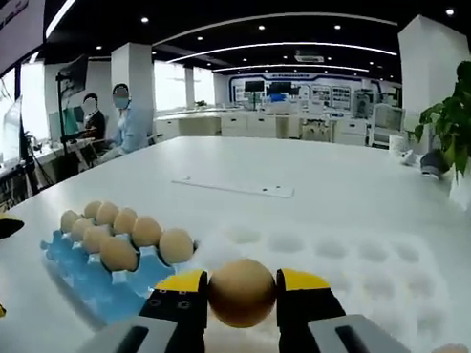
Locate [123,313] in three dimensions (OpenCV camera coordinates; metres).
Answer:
(-0.107, 0.129, 0.136)

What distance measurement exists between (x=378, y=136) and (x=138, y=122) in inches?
112.57

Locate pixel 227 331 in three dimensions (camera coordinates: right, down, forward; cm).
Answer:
(-0.7, 11.8, 12.0)

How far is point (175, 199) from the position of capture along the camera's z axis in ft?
1.338

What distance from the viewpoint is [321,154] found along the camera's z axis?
0.708m

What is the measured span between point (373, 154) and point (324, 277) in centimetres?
76.0

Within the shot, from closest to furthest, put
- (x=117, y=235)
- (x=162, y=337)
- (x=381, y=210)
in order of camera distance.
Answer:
(x=162, y=337)
(x=117, y=235)
(x=381, y=210)

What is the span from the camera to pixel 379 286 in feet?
0.443

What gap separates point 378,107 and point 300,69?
436.3 cm

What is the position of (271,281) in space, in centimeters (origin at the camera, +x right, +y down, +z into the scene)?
(1.9, 5.8, 9.9)

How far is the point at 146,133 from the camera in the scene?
2.165 m

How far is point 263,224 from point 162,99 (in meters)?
6.065

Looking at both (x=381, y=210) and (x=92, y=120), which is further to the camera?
(x=92, y=120)

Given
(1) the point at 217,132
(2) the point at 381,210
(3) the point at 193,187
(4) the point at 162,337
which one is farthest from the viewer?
(1) the point at 217,132

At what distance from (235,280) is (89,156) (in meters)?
2.539

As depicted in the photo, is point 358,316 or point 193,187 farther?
point 193,187

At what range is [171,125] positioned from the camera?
3203 millimetres

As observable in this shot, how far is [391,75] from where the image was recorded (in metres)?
4.485

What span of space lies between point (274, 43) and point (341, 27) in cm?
187.4

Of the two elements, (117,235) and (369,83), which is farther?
(369,83)

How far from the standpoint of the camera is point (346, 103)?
5.699 m

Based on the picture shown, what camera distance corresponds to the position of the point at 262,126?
2625mm

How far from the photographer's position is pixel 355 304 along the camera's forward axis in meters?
0.126
